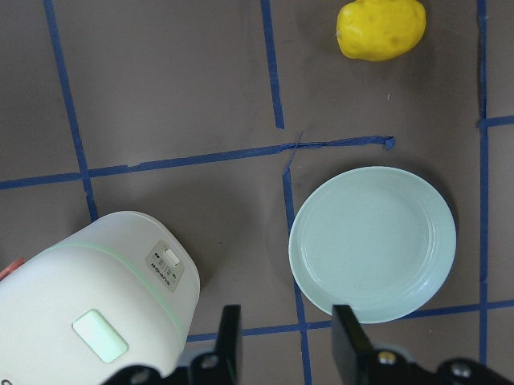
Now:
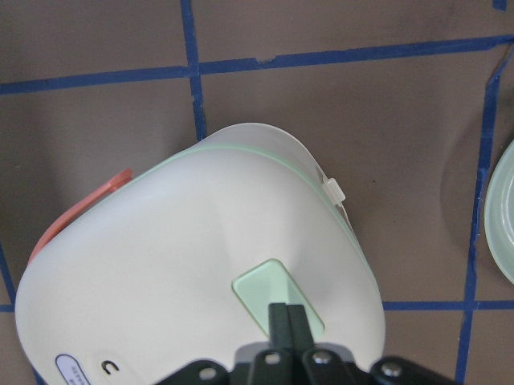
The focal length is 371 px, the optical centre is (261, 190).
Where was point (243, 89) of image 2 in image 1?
[121, 185]
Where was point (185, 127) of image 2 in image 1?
[82, 214]
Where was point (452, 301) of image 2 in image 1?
[290, 325]
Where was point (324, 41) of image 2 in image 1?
[172, 152]
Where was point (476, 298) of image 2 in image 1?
[307, 321]
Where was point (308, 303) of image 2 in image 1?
[116, 332]
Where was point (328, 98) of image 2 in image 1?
[179, 188]
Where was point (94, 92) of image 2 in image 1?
[13, 193]
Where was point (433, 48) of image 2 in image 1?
[243, 154]
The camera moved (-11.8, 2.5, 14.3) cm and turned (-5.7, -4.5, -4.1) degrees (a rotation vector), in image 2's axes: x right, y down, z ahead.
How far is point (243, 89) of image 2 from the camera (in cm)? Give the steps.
In image 1: (121, 185)
Lens distortion: small
Without the rotation = (121, 185) rotated by (5.7, 4.5, 4.1) degrees = (154, 140)
Shift in x = 154 - 243 = -89 px
Pixels from centre = 154 - 261 = -107 px
Depth = (focal length * move right - pixels from centre * move ahead) / shift = (371 * (-11.8) - (-107) * 14.3) / (-89) = (-4377.8 - (-1530.1)) / (-89) = -2847.7 / (-89) = 32.0 cm
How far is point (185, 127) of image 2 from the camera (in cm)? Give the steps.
In image 1: (82, 214)
Lens distortion: small
Without the rotation = (82, 214) rotated by (5.7, 4.5, 4.1) degrees = (117, 165)
Shift in x = 117 - 185 = -68 px
Pixels from centre = 117 - 261 = -144 px
Depth = (focal length * move right - pixels from centre * move ahead) / shift = (371 * (-11.8) - (-144) * 14.3) / (-68) = (-4377.8 - (-2059.2)) / (-68) = -2318.6 / (-68) = 34.1 cm
